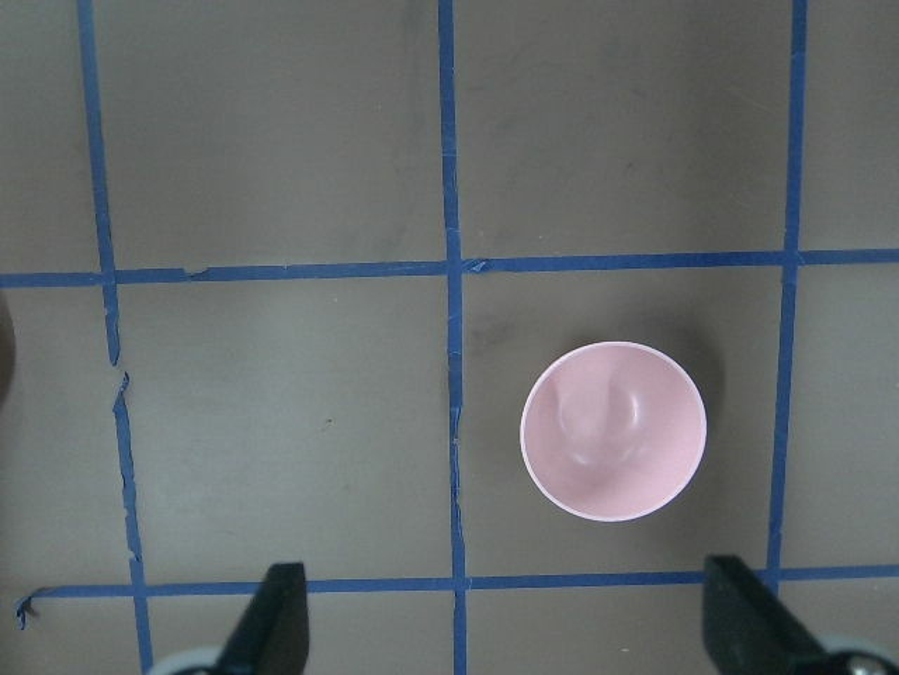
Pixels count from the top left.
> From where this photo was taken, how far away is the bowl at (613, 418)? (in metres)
about 0.470 m
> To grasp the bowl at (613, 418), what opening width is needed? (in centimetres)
about 11.9 cm
